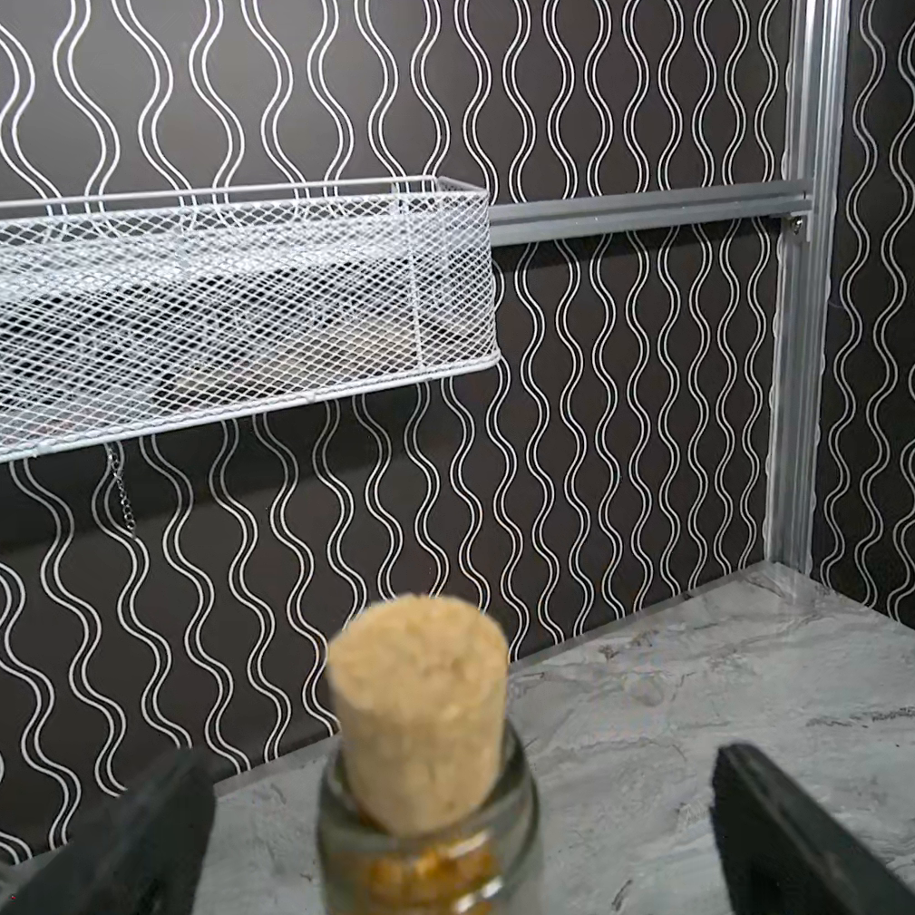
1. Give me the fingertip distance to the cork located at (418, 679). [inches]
My estimate: 1.5 in.
